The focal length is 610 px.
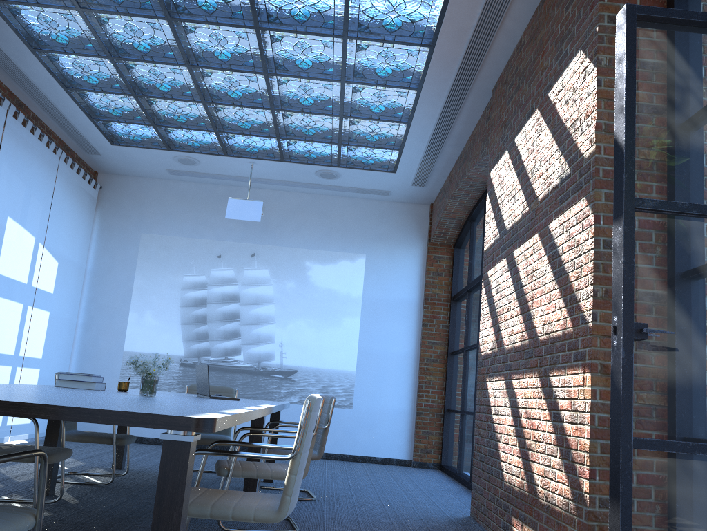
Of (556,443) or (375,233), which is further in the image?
(375,233)

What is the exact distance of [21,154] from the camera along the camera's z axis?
7089 millimetres

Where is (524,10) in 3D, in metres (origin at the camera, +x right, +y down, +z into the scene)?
(1.33, -2.18, 4.77)

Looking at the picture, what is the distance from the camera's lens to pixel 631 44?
2259mm

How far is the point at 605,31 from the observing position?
11.4 feet

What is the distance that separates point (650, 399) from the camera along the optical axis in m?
2.08

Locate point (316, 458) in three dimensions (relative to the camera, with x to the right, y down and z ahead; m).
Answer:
(-0.33, 1.49, 5.43)

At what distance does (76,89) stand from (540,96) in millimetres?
5089

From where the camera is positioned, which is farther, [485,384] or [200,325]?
[200,325]

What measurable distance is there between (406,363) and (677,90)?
7.20m

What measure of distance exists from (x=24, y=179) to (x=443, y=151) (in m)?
5.02

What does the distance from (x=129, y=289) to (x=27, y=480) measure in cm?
441

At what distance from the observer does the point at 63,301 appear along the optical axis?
8.53 m

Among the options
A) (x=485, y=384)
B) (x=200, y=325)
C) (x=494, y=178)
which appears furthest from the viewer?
(x=200, y=325)

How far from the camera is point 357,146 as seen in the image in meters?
7.69

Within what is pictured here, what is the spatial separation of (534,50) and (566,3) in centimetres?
64

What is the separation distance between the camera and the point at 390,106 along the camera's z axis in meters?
6.56

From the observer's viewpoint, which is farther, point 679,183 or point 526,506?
point 526,506

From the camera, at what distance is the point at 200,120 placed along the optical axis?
7.33 m

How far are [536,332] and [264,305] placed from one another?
5825 mm

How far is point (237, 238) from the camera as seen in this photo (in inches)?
371

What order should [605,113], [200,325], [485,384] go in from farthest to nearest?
[200,325] → [485,384] → [605,113]

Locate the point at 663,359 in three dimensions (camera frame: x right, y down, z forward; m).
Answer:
(1.07, 0.24, 2.10)
